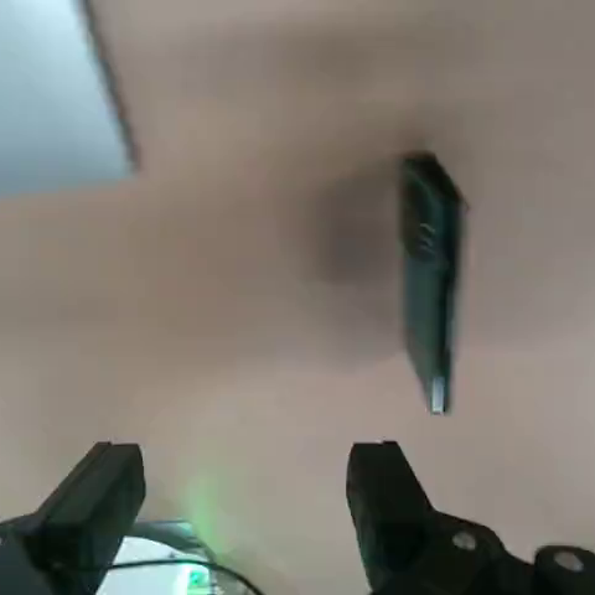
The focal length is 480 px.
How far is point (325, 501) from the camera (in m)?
0.501
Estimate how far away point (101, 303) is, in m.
0.346
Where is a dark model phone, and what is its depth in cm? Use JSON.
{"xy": [431, 203], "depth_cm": 24.4}
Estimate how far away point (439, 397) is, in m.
0.309
